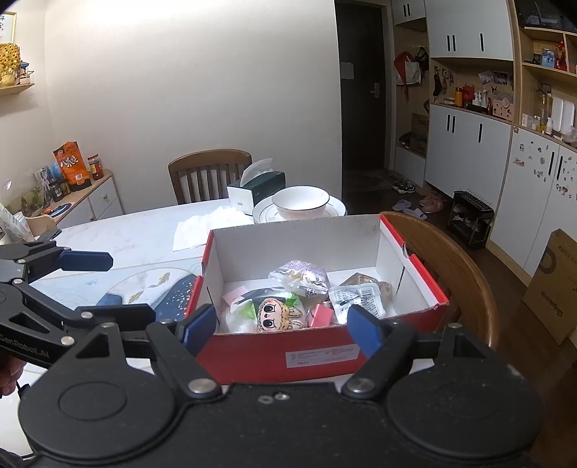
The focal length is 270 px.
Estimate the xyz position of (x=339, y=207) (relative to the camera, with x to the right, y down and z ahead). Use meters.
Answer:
(0.125, -0.084, 0.576)

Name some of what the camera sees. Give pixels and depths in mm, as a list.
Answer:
- white printed sachet [355, 297]: 338 mm
- lilac-topped snack packet [301, 275]: 366 mm
- pale marble-patterned table [144, 238]: 626 mm

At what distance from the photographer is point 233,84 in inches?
44.56

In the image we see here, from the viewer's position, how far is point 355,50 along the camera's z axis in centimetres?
229.9

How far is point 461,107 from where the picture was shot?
176.0cm

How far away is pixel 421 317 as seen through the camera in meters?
0.241

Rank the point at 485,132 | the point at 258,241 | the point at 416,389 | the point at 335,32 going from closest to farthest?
the point at 416,389
the point at 258,241
the point at 335,32
the point at 485,132

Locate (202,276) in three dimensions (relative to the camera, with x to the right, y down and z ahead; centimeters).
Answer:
(-9.9, 3.7, 32.0)

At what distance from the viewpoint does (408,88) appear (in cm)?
233.6

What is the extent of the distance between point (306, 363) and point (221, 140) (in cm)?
125.5

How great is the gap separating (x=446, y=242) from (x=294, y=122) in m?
1.063

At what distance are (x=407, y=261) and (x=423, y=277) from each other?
0.139 feet

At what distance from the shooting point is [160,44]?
37.23 inches

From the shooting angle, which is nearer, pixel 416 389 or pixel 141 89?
pixel 416 389

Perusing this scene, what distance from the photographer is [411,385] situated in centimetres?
5.1

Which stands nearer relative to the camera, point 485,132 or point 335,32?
point 335,32

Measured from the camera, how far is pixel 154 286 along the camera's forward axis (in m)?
0.467

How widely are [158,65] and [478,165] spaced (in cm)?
219.9
